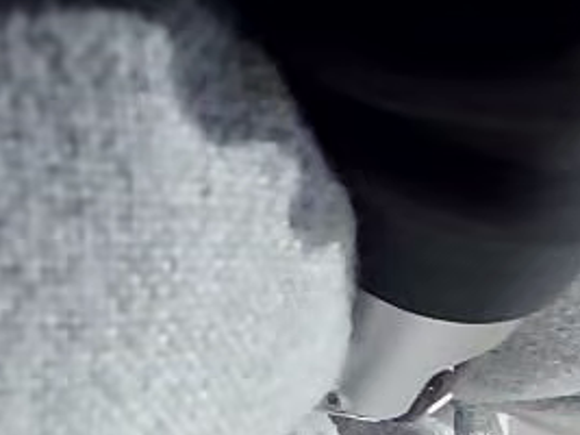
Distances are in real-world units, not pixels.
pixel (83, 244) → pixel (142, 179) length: 0.9 centimeters
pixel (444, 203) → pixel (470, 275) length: 1.2 centimeters
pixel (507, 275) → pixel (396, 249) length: 1.3 centimeters
